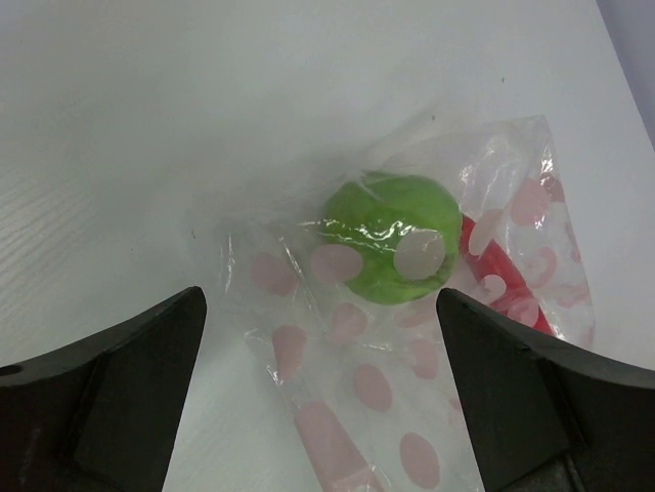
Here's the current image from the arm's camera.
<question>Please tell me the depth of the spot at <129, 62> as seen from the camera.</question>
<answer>~20 centimetres.</answer>
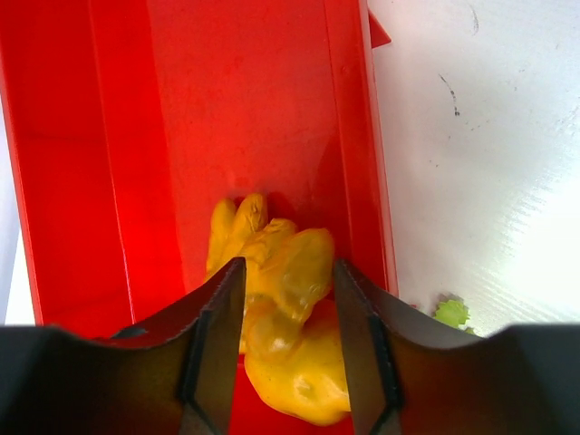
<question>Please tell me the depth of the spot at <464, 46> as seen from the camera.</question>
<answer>~18 centimetres.</answer>
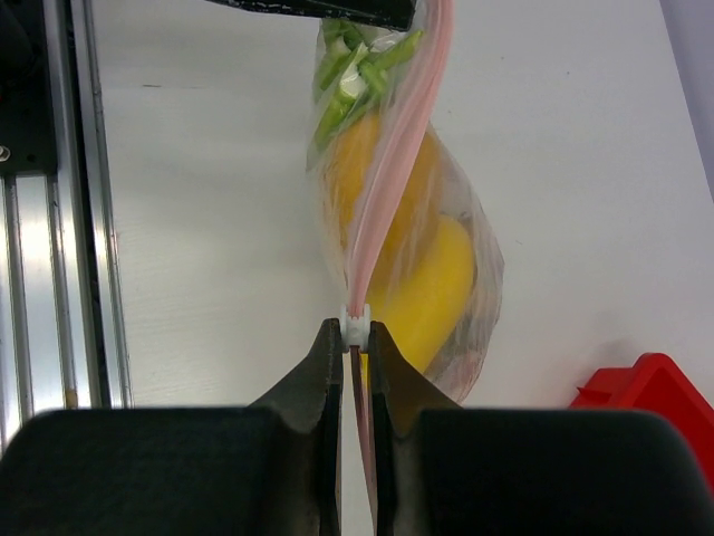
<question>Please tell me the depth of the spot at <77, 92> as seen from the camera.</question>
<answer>~38 centimetres.</answer>
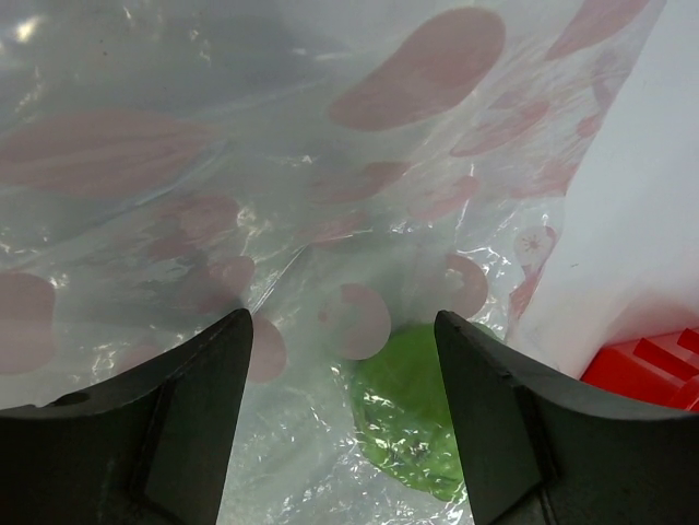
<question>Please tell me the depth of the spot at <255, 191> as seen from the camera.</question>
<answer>~13 centimetres.</answer>
